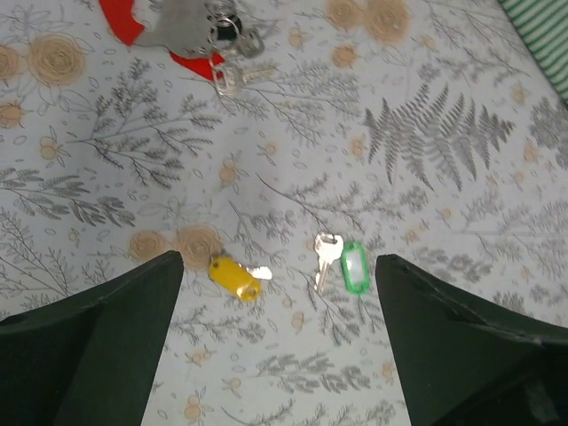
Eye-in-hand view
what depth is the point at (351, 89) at Around 30.8 cm.
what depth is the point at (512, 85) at Around 33.8 cm.
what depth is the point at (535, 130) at Around 34.4 cm.
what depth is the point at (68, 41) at Around 26.6 cm.
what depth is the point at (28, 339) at Around 6.1 cm.
